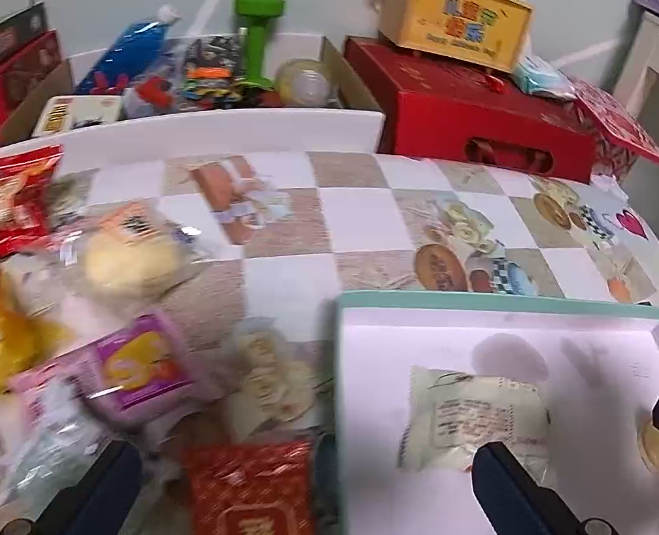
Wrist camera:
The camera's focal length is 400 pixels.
Prompt: Distance of the pale wrapped cake at (476, 419) from the lens? Use inches. A rough figure will do.
Response: 7 inches

Prompt: Which one is deeper in the image, the teal-rimmed box at (503, 302) or the desk at (359, 223)?
Response: the desk

Prompt: What's the range from the camera to the point at (406, 476)? Use inches. A rough figure will do.
Response: 7 inches

Prompt: Could you estimate how far the point at (276, 389) is from the camera? Use inches. A rough figure will do.
Response: 8 inches

